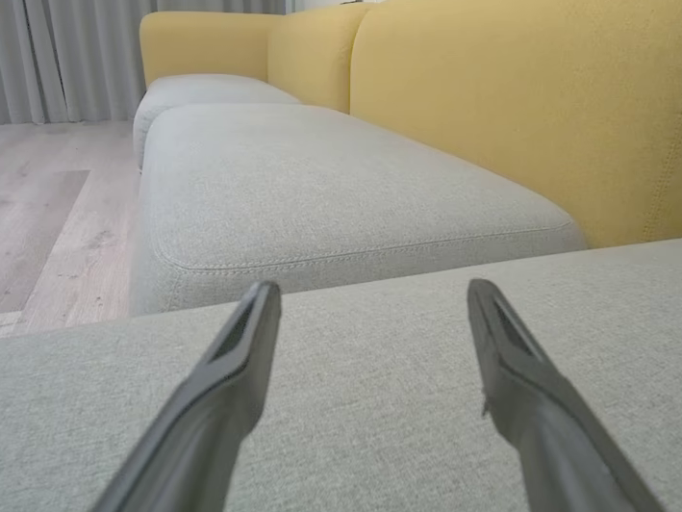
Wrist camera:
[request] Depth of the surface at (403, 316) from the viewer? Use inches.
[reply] ~11.4 in
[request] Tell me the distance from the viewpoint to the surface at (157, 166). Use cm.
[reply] ~80.3 cm
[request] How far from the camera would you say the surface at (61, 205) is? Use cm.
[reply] ~163.2 cm
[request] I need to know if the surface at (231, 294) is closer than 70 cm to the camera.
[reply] yes
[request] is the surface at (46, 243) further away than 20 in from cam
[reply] yes
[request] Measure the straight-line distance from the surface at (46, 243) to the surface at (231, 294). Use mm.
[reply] ~1139 mm
